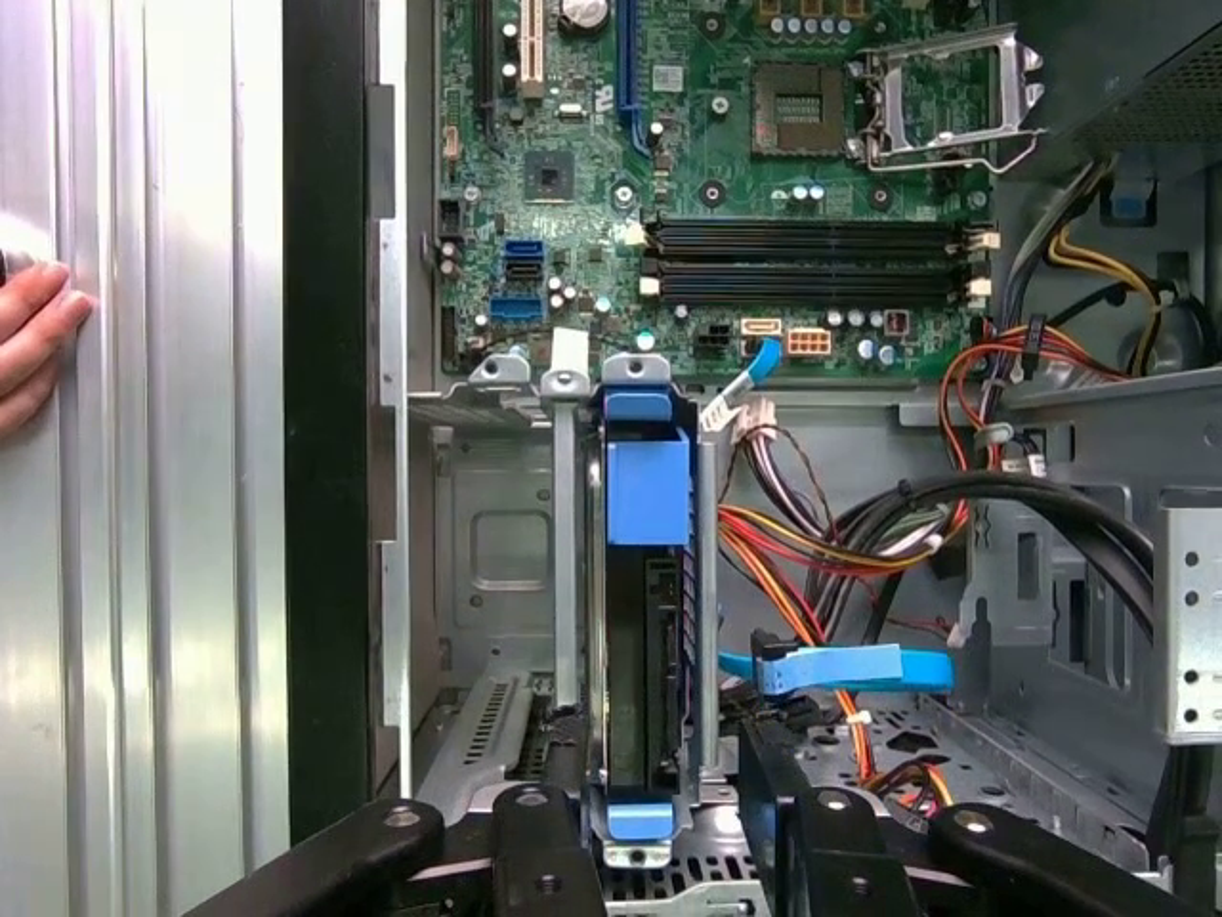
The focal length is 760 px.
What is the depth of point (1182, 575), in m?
0.189
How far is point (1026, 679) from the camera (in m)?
0.310
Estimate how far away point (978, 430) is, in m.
0.315
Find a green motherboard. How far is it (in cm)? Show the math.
Position in the image: (652, 190)
Endpoints: (438, 190), (990, 190)
Size in pixels = 990 - 438 = 552 px
True size ≈ 24.2 cm
Depth = focal length × true size / size in pixels = 760 × 24.2 / 552 = 33.3 cm
